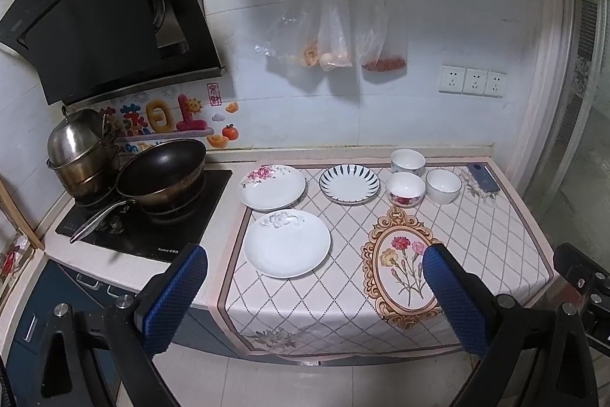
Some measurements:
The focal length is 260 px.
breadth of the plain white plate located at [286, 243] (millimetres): 215
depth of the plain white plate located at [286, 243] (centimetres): 63
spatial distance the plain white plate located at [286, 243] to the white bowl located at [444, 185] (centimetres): 49
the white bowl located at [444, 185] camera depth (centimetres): 73
